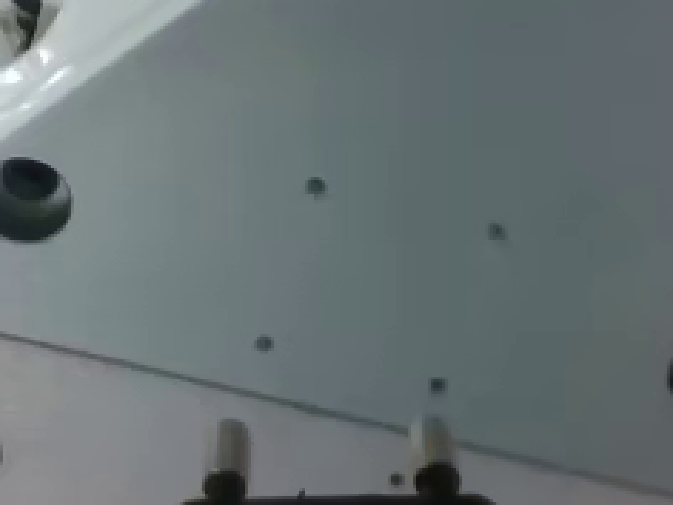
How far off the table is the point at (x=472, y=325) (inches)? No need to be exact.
About 0 in.
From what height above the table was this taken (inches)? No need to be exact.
About 11 in.
